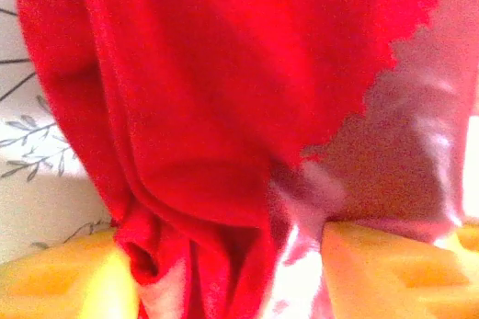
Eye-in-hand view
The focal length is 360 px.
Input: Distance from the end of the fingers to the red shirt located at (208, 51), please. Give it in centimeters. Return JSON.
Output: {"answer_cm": 5.2}
